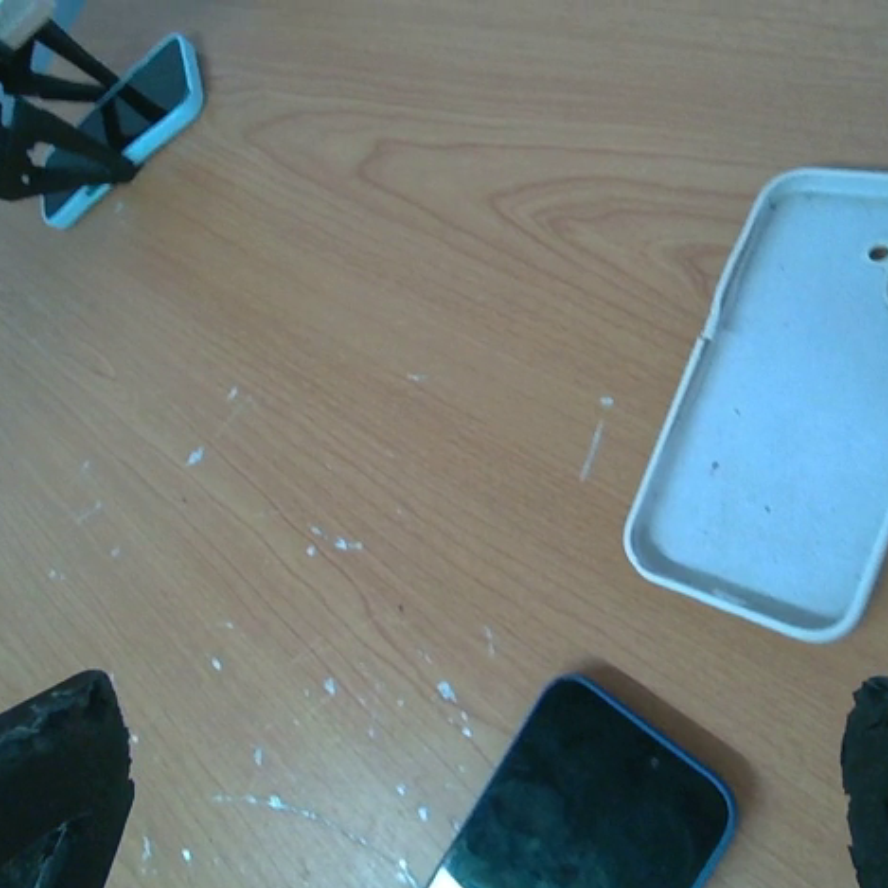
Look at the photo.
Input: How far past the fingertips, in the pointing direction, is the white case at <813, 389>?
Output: I'd say 0.153 meters.
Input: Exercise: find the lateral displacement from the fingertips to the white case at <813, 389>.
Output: 0.107 meters right, roughly.
